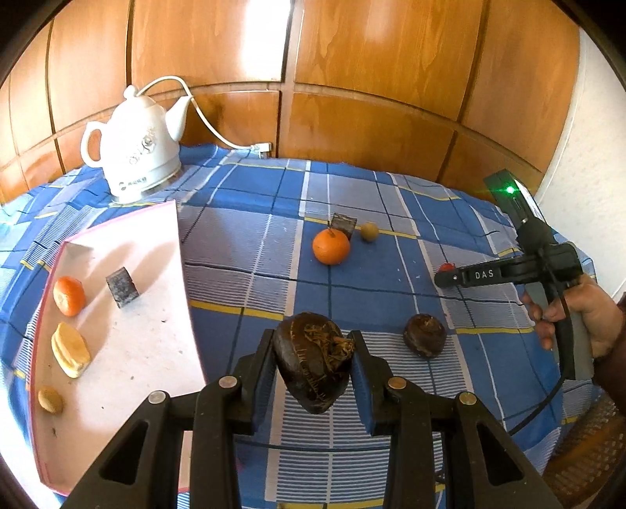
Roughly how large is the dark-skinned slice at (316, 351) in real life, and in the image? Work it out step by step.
Real size ≈ 3.6 cm
Edge pixels: (285, 385), (339, 328)
Size in the image = √((339 - 285)² + (385 - 328)²) = 79 px
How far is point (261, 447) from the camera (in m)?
0.130
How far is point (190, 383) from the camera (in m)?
0.151
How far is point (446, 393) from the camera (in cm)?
17.0
